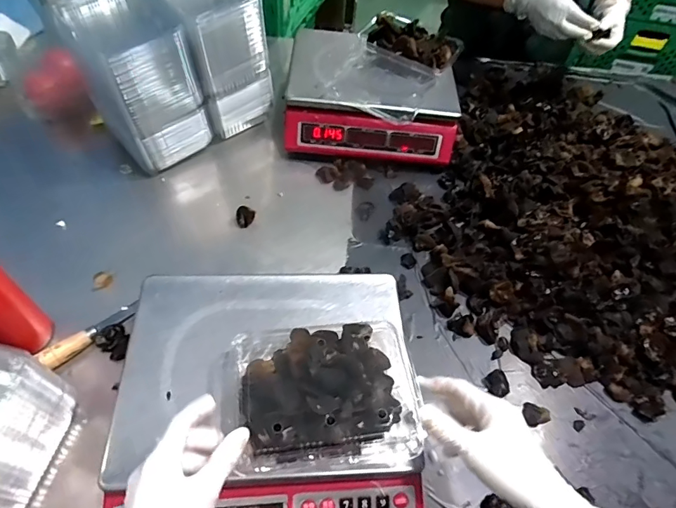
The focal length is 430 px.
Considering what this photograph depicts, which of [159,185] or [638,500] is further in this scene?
[159,185]

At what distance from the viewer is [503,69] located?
0.951 meters

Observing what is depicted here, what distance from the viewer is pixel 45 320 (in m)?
0.559

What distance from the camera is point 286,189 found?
2.423 feet

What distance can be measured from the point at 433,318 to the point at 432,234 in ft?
0.493

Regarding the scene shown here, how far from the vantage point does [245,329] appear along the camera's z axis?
1.558 feet

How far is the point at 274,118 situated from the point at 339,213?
271mm

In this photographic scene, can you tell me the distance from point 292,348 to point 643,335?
49.7 cm

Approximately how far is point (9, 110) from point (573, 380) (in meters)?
1.052

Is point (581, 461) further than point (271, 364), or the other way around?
point (581, 461)

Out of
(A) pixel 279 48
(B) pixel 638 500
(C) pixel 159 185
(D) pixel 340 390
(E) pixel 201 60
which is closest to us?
(D) pixel 340 390

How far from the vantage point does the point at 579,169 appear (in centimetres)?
72.6

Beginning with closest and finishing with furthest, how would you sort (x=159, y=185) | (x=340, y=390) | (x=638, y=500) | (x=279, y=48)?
(x=340, y=390) → (x=638, y=500) → (x=159, y=185) → (x=279, y=48)

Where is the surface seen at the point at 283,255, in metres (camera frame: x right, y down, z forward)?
(-0.083, 0.002, 0.659)

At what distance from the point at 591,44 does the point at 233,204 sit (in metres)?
0.719

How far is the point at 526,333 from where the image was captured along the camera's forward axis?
2.000 ft

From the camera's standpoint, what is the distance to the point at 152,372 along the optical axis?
0.437 m

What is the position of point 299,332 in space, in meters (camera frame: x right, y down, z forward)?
(-0.037, 0.076, 0.420)

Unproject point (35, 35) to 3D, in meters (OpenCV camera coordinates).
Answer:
(-0.626, -0.452, 0.900)

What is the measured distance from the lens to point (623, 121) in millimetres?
884

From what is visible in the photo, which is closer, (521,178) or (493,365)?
(493,365)

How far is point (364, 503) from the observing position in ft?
1.384

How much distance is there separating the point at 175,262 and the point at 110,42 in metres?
0.316
